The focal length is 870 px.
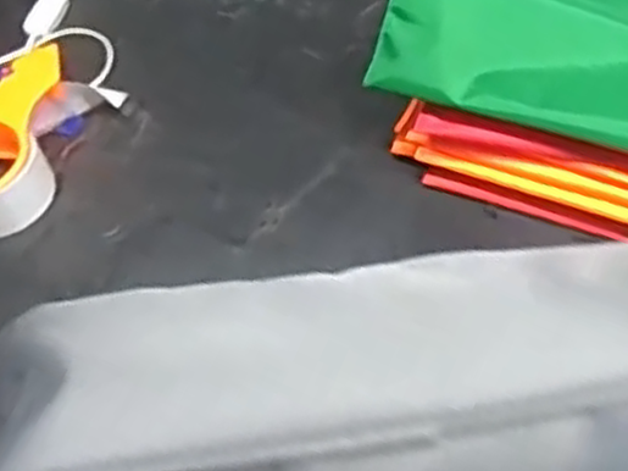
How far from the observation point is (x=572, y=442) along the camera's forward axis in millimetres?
232

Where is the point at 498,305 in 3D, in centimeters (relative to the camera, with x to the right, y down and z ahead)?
(5.8, 2.1, 26.1)

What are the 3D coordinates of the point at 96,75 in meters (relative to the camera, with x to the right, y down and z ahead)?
(-0.179, -0.139, 0.786)

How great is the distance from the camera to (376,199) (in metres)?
0.657

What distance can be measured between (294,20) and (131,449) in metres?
0.628

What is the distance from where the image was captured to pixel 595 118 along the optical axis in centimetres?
54.2

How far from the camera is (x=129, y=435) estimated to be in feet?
0.762

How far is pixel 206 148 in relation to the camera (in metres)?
0.713

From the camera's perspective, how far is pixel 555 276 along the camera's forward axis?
0.269 meters

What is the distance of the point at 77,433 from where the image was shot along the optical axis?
0.761 ft

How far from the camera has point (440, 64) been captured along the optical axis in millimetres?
577

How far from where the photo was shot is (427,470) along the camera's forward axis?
0.235 m

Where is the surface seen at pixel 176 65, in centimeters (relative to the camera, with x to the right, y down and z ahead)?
(-11.2, -14.9, 78.2)
